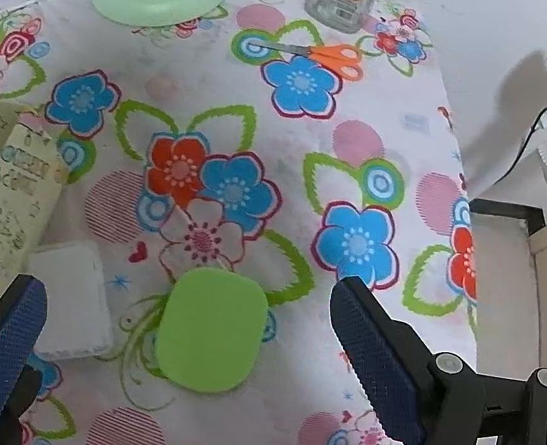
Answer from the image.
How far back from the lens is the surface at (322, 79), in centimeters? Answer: 39.0 centimeters
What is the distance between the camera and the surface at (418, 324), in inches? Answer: 12.2 inches
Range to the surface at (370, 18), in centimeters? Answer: 44.6 centimeters
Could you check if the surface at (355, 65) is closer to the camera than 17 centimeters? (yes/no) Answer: No
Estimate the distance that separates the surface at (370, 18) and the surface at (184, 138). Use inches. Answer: 11.7 inches
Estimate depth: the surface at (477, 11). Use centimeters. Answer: 52.5 centimeters
